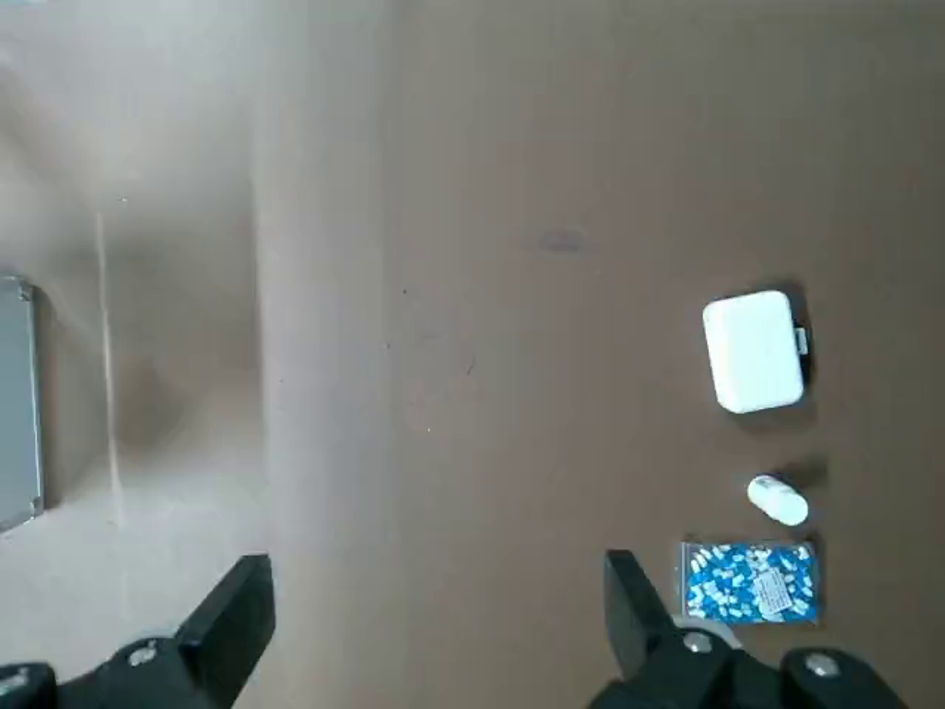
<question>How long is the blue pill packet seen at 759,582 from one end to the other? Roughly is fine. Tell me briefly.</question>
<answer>Roughly 13 centimeters.</answer>
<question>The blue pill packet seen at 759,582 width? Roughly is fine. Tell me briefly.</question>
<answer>8 centimeters, roughly.</answer>
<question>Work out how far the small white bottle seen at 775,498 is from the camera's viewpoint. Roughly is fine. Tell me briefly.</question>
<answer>Roughly 53 centimeters.</answer>
